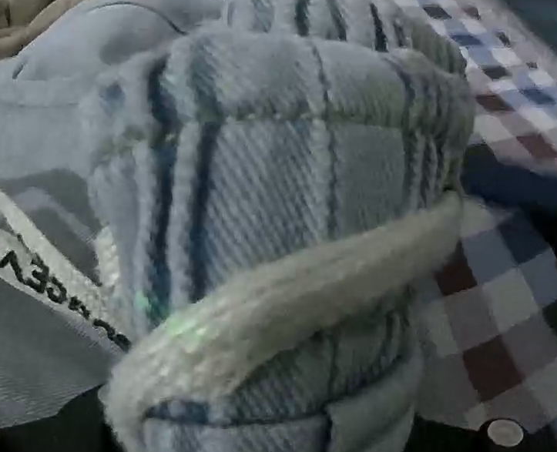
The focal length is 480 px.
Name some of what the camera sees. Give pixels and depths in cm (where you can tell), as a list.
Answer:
- checked bedsheet (540, 329): 19.0 cm
- white drawstring (1, 221)

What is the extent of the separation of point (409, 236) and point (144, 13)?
17.3 cm

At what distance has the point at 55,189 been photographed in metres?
0.16

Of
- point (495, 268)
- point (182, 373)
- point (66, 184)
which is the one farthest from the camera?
point (495, 268)

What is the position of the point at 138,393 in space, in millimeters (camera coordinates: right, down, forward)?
(-19, 24, 62)

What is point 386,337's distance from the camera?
0.07m

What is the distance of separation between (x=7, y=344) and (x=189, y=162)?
10.2 cm

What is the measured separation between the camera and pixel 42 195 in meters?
0.15

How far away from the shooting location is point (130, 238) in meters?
0.06

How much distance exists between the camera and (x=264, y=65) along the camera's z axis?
6.1 centimetres

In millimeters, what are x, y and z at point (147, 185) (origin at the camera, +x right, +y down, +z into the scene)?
(-17, -5, 62)

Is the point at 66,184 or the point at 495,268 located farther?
the point at 495,268

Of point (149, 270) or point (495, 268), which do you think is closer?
point (149, 270)

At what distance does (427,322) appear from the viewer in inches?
7.66

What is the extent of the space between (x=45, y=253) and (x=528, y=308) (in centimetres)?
19.9

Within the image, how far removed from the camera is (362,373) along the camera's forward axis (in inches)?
2.65

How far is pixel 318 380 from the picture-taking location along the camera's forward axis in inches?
2.49

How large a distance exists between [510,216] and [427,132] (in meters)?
0.18
